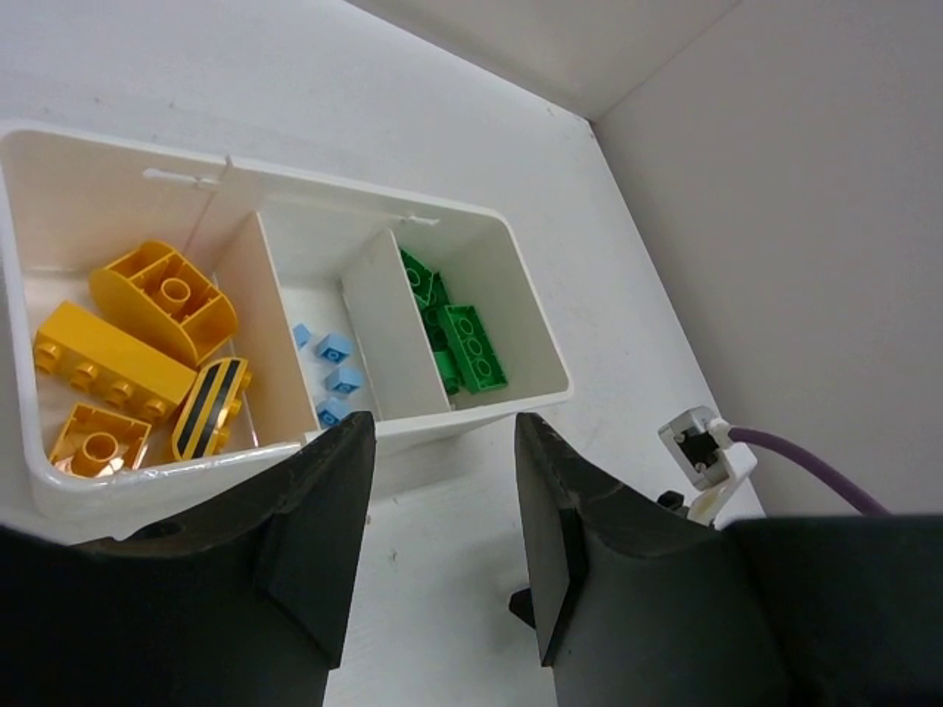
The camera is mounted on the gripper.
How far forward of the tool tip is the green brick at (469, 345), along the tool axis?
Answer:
~0.175 m.
